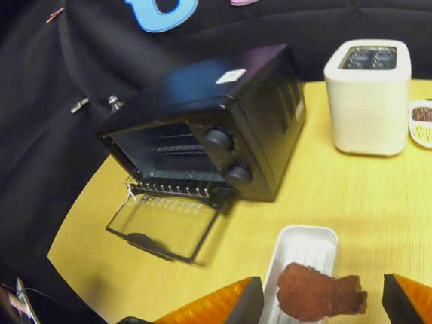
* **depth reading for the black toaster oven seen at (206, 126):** 29.3 cm
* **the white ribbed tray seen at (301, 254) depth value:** 25.5 cm
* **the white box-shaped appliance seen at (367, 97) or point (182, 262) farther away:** Point (182, 262)
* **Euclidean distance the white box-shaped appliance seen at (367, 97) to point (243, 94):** 15.9 cm
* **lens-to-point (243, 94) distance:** 28.8 cm
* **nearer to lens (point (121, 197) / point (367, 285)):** Point (367, 285)
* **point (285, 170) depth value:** 40.5 cm
